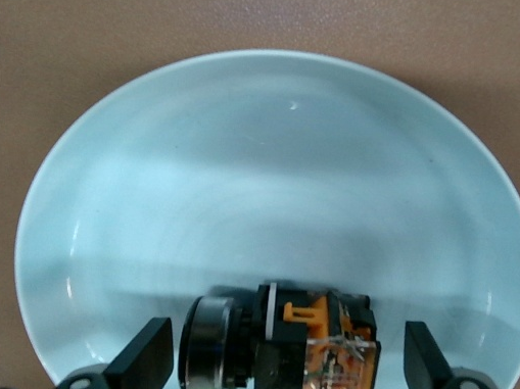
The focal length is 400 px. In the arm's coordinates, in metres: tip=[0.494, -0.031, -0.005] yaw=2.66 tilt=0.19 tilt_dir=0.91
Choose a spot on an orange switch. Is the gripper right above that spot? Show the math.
Orange switch: at (280, 352)
Going straight down, the gripper lands at: (292, 330)
Offset right in the picture ≈ -0.001 m
Offset up in the picture ≈ 0.015 m, after correcting for the viewing angle (in raw pixels, the point is below the landing spot)
Picture right, in the arm's axes = (cos(yaw), sin(yaw)) = (cos(2.66), sin(2.66)) = (-0.886, 0.463)
Picture up, in the arm's axes = (-sin(yaw), cos(yaw)) = (-0.463, -0.886)
Move = offset right · picture right + offset up · picture up = -0.001 · (-0.886, 0.463) + 0.015 · (-0.463, -0.886) = (-0.006, -0.014) m
Target = tip + move = (0.494, -0.031) + (-0.006, -0.014) = (0.488, -0.045) m
Distance to move = √((-0.006)² + (-0.014)²) = 0.015 m
Lined up (within 0.02 m)? 0.015 < 0.02, so yes
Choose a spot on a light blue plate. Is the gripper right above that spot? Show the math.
Light blue plate: at (274, 175)
Going straight down, the gripper lands at: (292, 330)
Offset right in the picture ≈ -0.003 m
Offset up in the picture ≈ 0.067 m
Picture right, in the arm's axes = (cos(yaw), sin(yaw)) = (cos(2.66), sin(2.66)) = (-0.886, 0.463)
Picture up, in the arm's axes = (-sin(yaw), cos(yaw)) = (-0.463, -0.886)
Move = offset right · picture right + offset up · picture up = -0.003 · (-0.886, 0.463) + 0.067 · (-0.463, -0.886) = (-0.028, -0.061) m
Target = tip + move = (0.494, -0.031) + (-0.028, -0.061) = (0.466, -0.092) m
Distance to move = √((-0.028)² + (-0.061)²) = 0.067 m
Lined up (within 0.02 m)? 0.067 ≥ 0.02, so no
